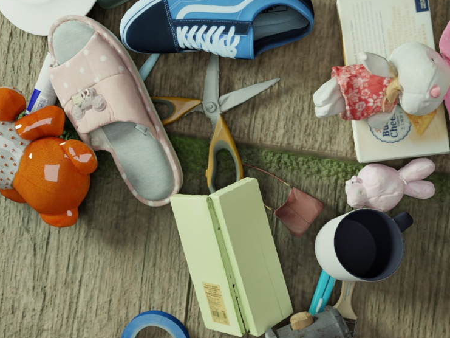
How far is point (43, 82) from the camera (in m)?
0.74
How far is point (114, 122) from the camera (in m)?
0.68
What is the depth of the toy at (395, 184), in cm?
68.0
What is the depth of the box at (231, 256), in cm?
68.9
